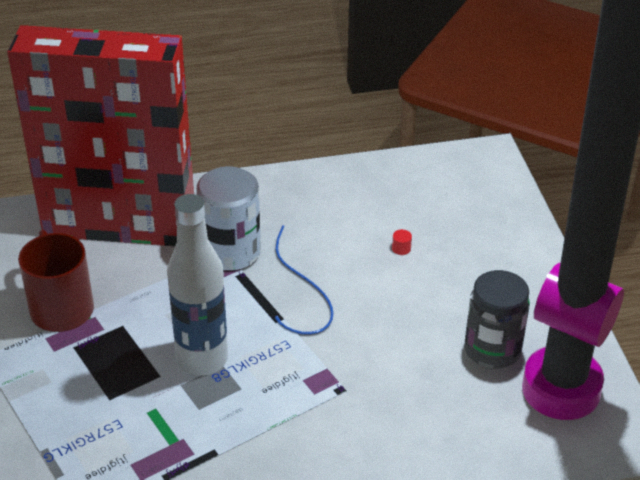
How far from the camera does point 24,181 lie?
111.66 inches

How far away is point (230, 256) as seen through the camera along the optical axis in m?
1.53

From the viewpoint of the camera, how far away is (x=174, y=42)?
4.668 feet

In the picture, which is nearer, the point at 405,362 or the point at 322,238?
the point at 405,362

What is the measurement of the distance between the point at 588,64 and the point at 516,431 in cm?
117.9

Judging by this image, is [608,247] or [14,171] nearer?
[608,247]

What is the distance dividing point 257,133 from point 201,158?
15.6 cm

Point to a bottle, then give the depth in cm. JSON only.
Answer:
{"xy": [196, 293], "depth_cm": 134.1}

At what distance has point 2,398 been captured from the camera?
55.33 inches

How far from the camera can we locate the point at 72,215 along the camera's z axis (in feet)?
5.14

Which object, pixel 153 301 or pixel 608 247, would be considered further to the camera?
pixel 153 301

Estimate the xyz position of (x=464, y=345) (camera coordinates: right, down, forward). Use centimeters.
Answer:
(16.6, 12.1, 145.7)

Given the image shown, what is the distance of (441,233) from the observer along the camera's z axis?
1.61 metres

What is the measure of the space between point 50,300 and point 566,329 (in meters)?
0.58

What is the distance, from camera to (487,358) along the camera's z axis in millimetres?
1426

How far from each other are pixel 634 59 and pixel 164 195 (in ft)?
2.15

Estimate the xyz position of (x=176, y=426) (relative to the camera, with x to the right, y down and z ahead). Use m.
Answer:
(-0.156, 0.202, 1.376)

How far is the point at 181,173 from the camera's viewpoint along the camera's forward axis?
4.934 feet

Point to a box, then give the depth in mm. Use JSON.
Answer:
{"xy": [104, 131], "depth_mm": 1472}
